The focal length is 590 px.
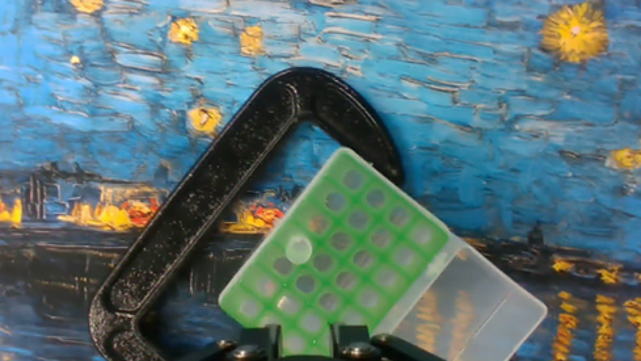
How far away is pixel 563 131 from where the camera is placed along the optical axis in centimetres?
48.1

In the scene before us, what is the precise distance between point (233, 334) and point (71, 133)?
212mm

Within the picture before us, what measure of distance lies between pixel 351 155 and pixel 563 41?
0.756 ft

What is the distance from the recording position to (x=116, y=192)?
486 millimetres

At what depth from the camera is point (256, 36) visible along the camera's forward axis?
474mm

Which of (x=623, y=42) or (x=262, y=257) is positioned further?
(x=623, y=42)

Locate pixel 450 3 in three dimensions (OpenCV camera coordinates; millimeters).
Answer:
(103, -141, 472)

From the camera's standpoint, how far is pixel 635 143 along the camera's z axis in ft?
1.58

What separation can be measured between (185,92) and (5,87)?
0.14m

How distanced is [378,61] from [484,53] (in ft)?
0.28

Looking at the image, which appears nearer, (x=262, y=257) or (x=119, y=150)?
(x=262, y=257)

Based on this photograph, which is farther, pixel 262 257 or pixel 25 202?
pixel 25 202

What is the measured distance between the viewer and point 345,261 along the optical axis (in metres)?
0.36

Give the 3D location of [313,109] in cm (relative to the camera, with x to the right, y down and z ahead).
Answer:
(-0.5, -5.6, 47.0)

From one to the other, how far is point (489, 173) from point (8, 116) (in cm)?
39.4

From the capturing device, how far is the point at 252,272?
35.8 cm

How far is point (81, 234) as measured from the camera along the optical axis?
1.608ft

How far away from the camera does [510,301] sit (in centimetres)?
41.5

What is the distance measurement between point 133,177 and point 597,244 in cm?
38.3

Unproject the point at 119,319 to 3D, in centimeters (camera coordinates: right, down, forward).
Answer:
(-16.4, 11.3, 48.5)

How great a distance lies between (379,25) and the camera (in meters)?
0.47
